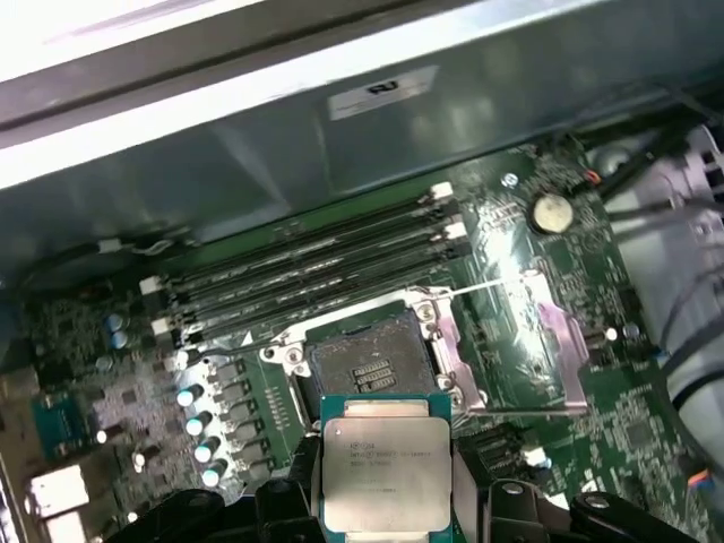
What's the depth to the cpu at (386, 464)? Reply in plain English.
0.150 meters, roughly.

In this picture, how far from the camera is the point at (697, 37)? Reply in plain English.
0.168 meters, roughly.

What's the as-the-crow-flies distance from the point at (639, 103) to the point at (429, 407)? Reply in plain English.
Around 0.203 meters, point to point.

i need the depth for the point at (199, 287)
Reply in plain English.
It's roughly 0.229 meters from the lens.

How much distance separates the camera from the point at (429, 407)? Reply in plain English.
About 0.156 meters.

